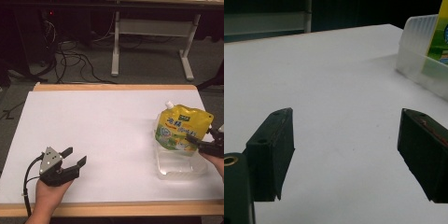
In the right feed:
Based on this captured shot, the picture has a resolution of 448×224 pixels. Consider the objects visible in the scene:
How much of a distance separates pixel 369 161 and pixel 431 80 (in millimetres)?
198

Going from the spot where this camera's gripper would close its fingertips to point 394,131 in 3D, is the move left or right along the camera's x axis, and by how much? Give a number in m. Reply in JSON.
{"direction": "right", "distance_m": 0.069}

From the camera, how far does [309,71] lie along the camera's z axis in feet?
1.160

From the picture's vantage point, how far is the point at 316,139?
0.765ft

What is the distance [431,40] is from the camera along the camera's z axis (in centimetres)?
32.2

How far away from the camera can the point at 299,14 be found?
1.680 m

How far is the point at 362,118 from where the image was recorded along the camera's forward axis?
0.273 meters

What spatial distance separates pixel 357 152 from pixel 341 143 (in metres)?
0.022

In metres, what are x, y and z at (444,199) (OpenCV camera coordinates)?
(0.040, 0.032, 0.076)

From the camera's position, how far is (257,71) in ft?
1.090

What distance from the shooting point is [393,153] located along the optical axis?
0.232 metres

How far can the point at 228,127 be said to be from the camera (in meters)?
0.229

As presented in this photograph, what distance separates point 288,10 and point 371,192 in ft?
5.709

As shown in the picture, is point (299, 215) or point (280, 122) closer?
point (280, 122)

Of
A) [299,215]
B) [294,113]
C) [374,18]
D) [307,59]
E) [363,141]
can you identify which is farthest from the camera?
[374,18]

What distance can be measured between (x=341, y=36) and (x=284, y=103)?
1.015ft

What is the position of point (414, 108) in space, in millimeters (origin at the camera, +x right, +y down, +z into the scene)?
(116, -5, 305)

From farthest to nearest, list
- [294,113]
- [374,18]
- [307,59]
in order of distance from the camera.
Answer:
[374,18] > [307,59] > [294,113]

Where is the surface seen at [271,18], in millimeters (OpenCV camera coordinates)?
(-513, -751, 1594)

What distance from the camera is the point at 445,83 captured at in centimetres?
31.8

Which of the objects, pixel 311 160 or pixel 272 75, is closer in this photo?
pixel 311 160

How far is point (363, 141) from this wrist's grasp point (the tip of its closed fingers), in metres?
0.132

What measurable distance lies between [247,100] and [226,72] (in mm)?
89

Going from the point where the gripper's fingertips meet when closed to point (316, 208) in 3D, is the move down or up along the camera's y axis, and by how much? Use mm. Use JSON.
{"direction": "down", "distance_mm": 75}

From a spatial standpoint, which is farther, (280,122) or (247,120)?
(247,120)

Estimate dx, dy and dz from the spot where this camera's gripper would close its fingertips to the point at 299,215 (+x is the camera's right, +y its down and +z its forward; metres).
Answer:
(-0.035, 0.079, 0.052)

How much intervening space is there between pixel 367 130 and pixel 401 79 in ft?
0.526
